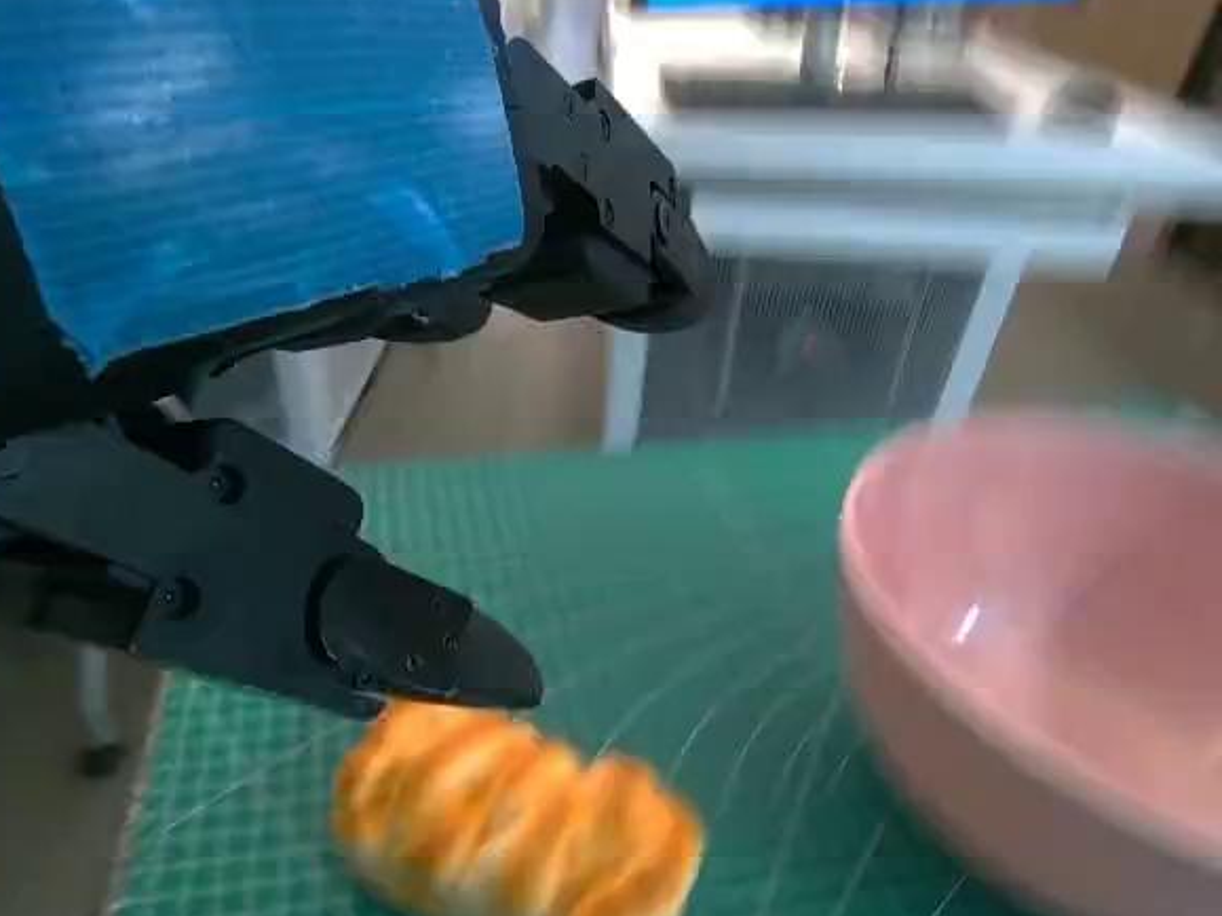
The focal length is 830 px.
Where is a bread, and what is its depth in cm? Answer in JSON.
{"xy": [516, 841], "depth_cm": 21.1}
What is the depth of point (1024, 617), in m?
0.323
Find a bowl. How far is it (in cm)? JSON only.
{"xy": [1054, 678], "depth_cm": 31.3}
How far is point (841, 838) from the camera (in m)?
0.272
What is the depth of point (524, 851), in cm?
21.0
